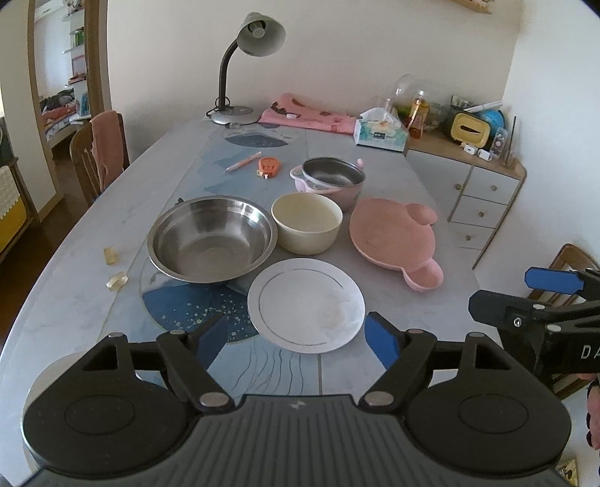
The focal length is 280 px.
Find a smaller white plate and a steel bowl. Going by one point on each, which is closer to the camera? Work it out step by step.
Smaller white plate: at (307, 306), depth ≈ 38.3 cm
Steel bowl: at (209, 239), depth ≈ 46.4 cm
Depths: 38.3 < 46.4
Closer to the camera: smaller white plate
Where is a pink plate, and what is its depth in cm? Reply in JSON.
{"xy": [392, 234], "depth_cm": 51.9}
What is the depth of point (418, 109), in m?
0.867
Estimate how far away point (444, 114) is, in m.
0.996
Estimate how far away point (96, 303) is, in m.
0.338
